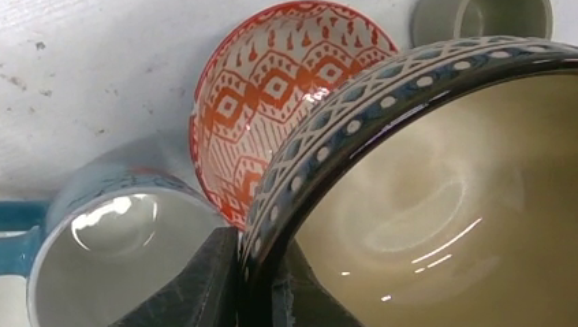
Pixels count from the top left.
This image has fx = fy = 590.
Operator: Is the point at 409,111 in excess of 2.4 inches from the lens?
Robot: Yes.
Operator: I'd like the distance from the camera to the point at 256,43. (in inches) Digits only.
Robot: 11.9
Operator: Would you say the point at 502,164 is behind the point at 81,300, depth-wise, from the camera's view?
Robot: No.
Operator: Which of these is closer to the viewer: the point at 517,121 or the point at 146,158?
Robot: point at 517,121
